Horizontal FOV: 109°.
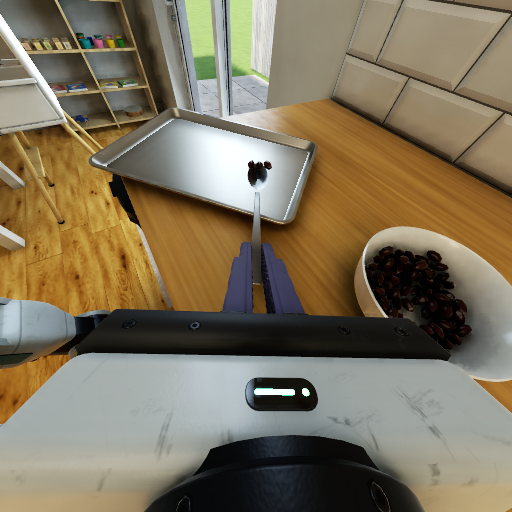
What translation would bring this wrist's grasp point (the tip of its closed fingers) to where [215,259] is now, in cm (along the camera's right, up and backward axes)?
(-5.3, -0.9, -3.1)

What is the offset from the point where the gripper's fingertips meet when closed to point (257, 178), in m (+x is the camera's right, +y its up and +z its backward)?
(0.002, 0.108, -0.055)

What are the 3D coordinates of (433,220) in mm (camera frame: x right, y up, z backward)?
(305, 61, -312)

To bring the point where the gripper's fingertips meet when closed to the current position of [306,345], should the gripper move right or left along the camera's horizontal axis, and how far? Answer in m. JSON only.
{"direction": "right", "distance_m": 0.018}

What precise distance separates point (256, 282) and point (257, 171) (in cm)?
17.4

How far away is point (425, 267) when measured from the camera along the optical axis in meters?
0.21

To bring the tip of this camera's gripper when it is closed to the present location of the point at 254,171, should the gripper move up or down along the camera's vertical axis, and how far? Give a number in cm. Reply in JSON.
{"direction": "up", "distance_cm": 12.0}

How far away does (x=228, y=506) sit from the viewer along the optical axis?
0.03 m

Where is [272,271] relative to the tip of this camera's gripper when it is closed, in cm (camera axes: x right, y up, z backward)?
(1.3, -1.6, 6.9)

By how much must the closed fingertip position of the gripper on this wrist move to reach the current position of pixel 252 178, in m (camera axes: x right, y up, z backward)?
(-0.005, 0.106, -0.051)

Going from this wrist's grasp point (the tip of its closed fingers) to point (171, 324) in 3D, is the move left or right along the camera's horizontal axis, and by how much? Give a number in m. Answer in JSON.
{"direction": "left", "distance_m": 0.032}

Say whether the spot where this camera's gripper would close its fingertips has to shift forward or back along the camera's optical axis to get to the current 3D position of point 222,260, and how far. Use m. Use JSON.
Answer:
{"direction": "forward", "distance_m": 0.031}

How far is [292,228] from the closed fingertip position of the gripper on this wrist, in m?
0.10

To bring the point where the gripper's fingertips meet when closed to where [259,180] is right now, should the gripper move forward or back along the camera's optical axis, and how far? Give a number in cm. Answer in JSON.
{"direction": "forward", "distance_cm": 5.2}

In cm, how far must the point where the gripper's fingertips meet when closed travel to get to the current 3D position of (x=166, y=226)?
14.6

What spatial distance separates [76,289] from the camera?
1102 millimetres

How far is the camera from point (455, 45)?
0.35 meters

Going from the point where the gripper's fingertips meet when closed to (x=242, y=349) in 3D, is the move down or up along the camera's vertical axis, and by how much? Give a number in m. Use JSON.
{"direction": "down", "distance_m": 0.036}
